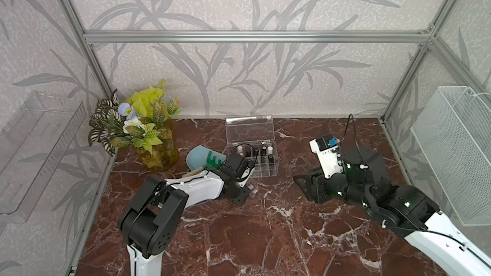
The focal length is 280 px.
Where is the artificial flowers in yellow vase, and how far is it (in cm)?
(142, 122), 89.8 cm
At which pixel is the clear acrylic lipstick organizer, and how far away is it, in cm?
(257, 132), 118.3 cm
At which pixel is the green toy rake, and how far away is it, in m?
(211, 161), 1.069 m
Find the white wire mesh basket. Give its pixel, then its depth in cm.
(488, 181), 62.1 cm
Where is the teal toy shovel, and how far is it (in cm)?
(197, 156), 109.0 cm
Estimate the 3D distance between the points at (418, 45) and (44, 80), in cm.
123.4
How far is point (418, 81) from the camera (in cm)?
107.3
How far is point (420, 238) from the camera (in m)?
0.453
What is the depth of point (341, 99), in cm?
121.6
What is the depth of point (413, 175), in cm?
109.2
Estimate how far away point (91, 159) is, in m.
1.066
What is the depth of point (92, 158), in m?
1.066
